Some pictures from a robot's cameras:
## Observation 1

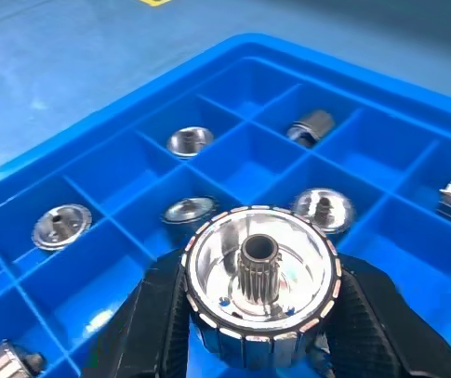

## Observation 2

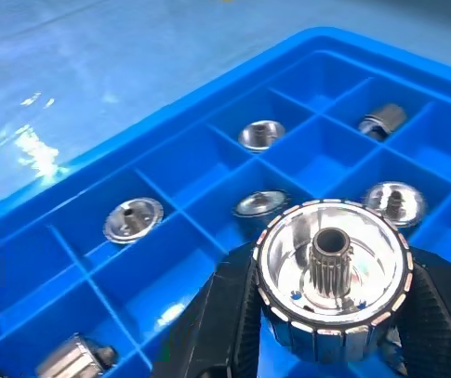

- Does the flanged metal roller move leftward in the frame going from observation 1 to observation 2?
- No.
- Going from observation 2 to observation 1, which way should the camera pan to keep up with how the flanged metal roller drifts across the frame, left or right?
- Left.
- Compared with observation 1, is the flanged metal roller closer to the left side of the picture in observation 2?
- No.
